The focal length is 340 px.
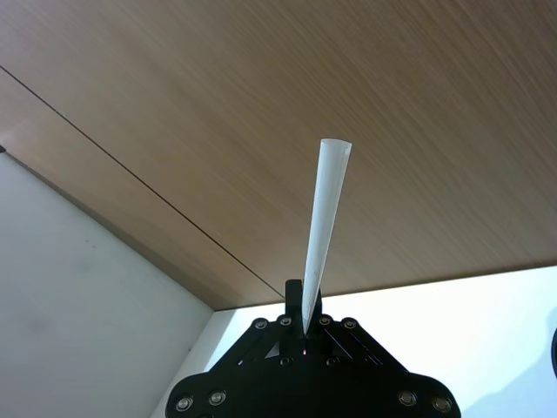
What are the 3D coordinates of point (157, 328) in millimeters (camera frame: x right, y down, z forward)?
(-314, 307, 874)

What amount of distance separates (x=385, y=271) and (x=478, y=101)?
276 mm

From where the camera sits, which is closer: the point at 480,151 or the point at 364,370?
the point at 364,370

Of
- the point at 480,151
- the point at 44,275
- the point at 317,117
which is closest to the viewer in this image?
the point at 480,151

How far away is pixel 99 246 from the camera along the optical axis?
840 millimetres

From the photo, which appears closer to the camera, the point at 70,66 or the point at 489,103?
the point at 489,103

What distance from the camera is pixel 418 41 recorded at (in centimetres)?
24.9

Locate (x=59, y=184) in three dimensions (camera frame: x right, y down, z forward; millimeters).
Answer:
(-504, -57, 775)

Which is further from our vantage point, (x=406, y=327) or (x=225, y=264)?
(x=225, y=264)

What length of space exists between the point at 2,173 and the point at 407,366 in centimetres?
89.3

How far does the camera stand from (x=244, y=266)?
2.203 feet

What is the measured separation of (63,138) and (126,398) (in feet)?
1.976

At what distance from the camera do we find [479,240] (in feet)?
1.189

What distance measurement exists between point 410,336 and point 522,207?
0.198 meters

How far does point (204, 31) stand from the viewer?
0.319 m

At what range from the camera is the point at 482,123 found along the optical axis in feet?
0.890

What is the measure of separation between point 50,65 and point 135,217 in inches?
13.31

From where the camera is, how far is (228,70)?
34.1 centimetres

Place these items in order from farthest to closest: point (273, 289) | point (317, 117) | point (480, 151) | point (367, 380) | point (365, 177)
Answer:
1. point (273, 289)
2. point (365, 177)
3. point (317, 117)
4. point (480, 151)
5. point (367, 380)

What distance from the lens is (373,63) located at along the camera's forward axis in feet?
0.899

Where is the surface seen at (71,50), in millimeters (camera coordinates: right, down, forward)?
(-258, -197, 419)

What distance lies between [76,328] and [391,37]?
33.58 inches

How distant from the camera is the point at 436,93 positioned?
27.0cm
